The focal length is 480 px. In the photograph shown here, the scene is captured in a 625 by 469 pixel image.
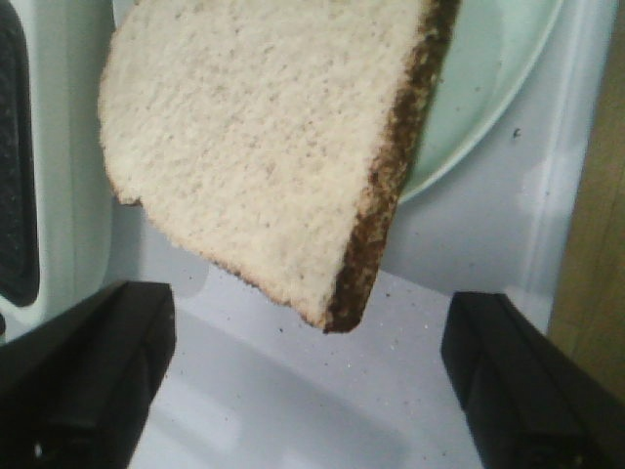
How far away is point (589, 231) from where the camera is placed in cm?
13.8

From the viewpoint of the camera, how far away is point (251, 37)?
6.66 inches

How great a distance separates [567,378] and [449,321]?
32mm

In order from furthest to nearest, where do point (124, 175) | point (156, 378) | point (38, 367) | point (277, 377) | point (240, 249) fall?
1. point (277, 377)
2. point (124, 175)
3. point (240, 249)
4. point (156, 378)
5. point (38, 367)

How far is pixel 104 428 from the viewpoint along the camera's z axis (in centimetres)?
7.0

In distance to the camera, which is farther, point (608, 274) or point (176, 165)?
point (176, 165)

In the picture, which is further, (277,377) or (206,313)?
(206,313)

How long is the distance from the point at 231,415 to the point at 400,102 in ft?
0.611

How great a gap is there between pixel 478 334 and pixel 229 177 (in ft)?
0.350

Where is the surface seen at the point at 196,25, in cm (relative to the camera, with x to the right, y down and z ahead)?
(-4.4, -7.1, 18.2)

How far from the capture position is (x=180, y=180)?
186 mm

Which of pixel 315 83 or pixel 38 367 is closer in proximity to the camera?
pixel 38 367

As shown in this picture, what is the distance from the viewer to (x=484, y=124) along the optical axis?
0.132 m

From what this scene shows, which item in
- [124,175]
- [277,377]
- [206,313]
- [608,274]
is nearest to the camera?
[608,274]

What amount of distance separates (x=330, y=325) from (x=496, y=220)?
63 millimetres

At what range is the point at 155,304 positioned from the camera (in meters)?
0.099

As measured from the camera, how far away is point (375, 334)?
0.187 metres

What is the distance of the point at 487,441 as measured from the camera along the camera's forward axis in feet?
0.280

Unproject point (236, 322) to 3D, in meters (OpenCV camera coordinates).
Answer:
(-0.037, 0.053, 0.233)

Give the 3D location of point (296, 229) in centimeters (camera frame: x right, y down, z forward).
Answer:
(-0.5, 0.5, 15.2)

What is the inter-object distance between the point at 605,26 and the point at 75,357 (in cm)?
15.0

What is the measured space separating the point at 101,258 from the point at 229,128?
113mm

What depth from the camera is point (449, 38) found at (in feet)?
0.466
